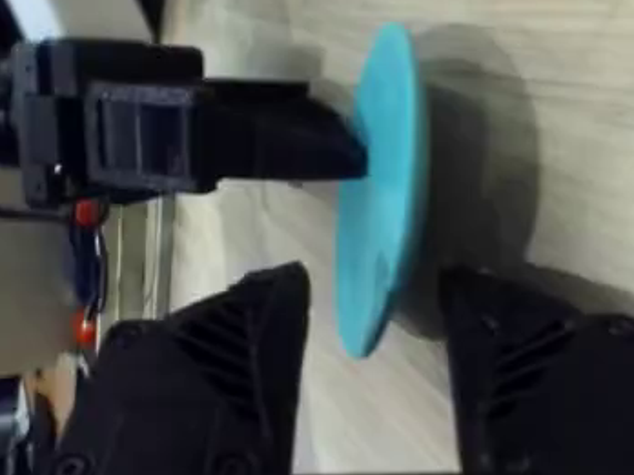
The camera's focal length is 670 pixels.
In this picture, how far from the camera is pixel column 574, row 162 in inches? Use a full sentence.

From where the picture was taken, pixel column 574, row 162 is about 7.3 inches away.

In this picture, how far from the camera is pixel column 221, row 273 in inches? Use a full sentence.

From where the picture was taken, pixel column 221, row 273 is about 16.7 inches away.

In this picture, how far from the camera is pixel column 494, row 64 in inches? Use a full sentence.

From where the picture was taken, pixel column 494, row 64 is about 8.3 inches away.

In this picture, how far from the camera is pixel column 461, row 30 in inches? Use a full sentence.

From where the picture was taken, pixel column 461, row 30 is about 8.8 inches away.

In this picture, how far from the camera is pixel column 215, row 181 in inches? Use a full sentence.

From where the picture was taken, pixel column 215, row 181 is about 9.6 inches away.

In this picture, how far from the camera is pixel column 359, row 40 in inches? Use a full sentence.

From where the picture was taken, pixel column 359, row 40 is about 11.0 inches away.

